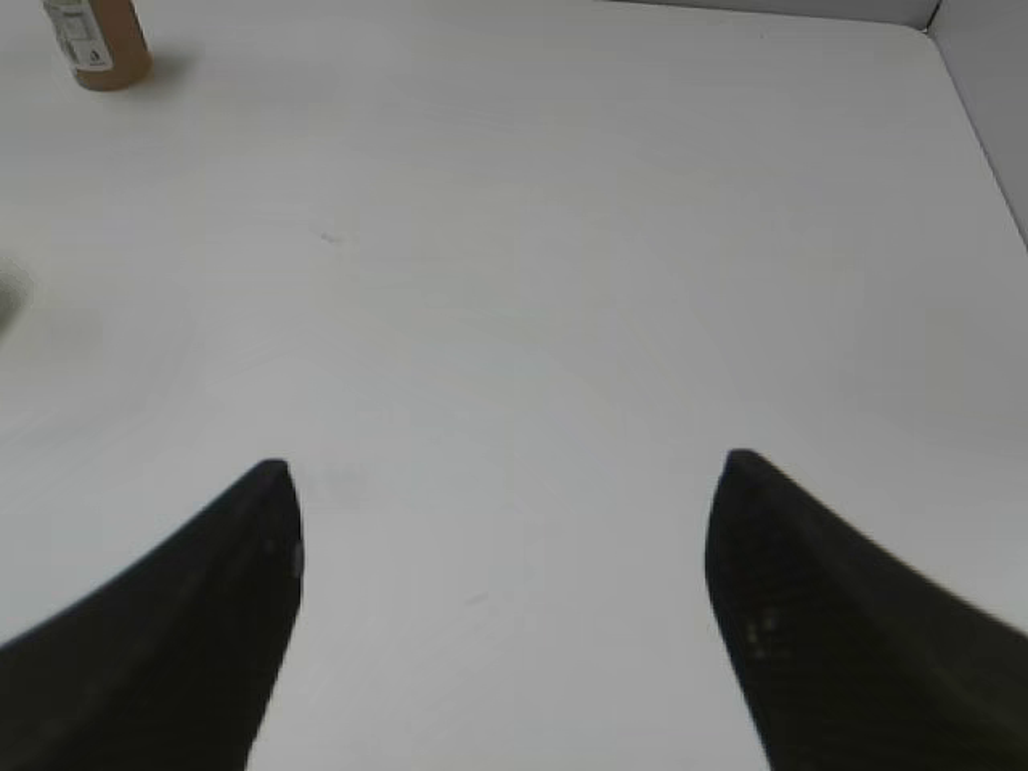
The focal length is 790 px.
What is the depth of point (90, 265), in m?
0.430
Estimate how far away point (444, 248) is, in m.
0.448
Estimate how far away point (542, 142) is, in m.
0.508
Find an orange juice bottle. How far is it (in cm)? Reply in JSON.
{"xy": [92, 47], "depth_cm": 49.8}
